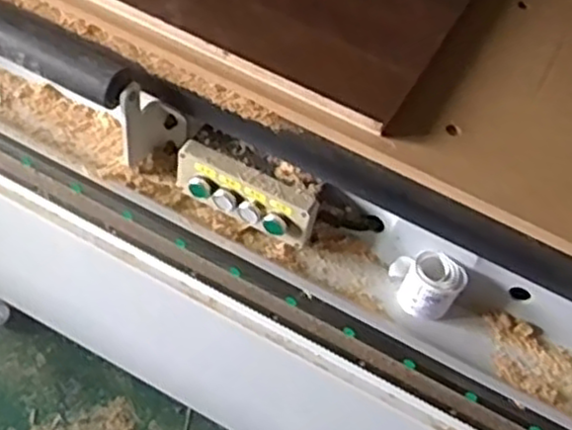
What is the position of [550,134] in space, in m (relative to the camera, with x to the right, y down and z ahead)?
(0.308, -0.093, 0.863)

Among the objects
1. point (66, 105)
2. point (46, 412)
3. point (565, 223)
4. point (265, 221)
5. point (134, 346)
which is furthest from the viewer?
point (46, 412)

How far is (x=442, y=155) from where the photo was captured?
31.88 inches

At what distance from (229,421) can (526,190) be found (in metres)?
0.783

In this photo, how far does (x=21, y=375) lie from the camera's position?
5.185ft

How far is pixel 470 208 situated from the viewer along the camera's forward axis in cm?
78.4

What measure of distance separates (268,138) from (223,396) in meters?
0.649

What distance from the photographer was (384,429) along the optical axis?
1.171 metres

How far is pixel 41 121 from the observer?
979mm

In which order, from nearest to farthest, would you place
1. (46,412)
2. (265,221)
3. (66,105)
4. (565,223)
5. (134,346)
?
(565,223), (265,221), (66,105), (134,346), (46,412)

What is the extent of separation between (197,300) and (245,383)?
0.261 metres

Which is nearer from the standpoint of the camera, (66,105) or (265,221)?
(265,221)

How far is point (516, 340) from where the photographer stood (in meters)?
0.856

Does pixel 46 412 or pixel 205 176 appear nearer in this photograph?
pixel 205 176

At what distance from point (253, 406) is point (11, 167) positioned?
0.585m

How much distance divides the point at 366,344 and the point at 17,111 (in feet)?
1.801

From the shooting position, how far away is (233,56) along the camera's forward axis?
85.1 centimetres

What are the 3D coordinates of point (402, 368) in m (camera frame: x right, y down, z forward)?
(0.144, 0.189, 0.908)

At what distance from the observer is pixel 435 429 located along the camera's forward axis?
1018 millimetres

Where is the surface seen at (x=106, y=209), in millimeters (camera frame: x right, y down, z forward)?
(-240, -8, 989)

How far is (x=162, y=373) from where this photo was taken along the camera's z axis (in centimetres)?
138.2

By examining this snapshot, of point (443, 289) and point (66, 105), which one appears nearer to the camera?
point (443, 289)

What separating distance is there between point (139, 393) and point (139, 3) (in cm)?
95.8
